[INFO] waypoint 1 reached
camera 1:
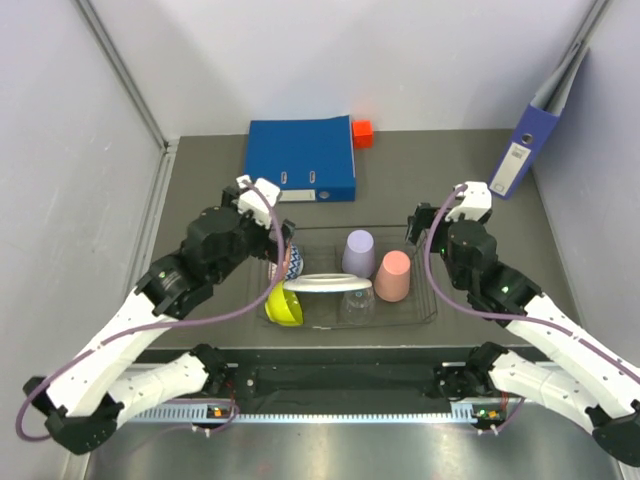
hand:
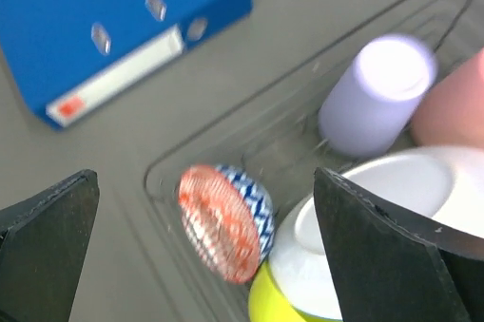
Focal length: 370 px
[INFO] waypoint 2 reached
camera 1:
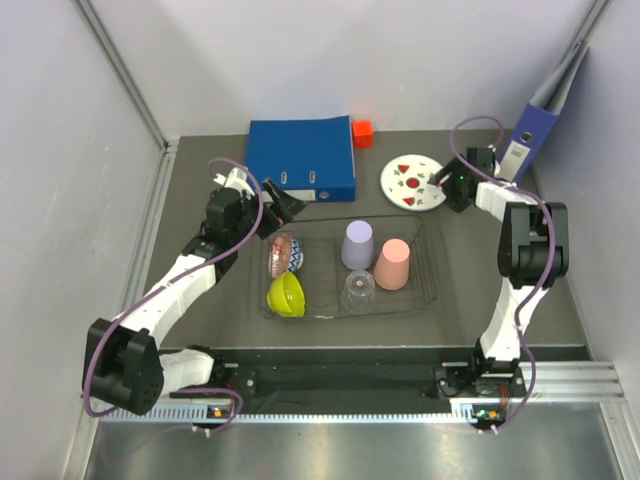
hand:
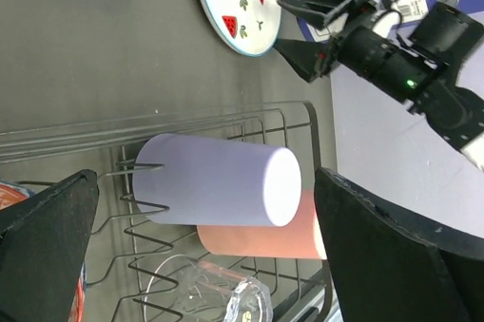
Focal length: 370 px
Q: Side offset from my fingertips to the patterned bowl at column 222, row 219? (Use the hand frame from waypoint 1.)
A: My estimate is 17 millimeters right.
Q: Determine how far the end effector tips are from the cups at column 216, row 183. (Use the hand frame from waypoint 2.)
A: The fingertips are 136 millimeters from the cups at column 216, row 183.
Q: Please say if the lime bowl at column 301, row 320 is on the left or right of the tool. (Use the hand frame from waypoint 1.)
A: For the lime bowl at column 301, row 320, it's right.
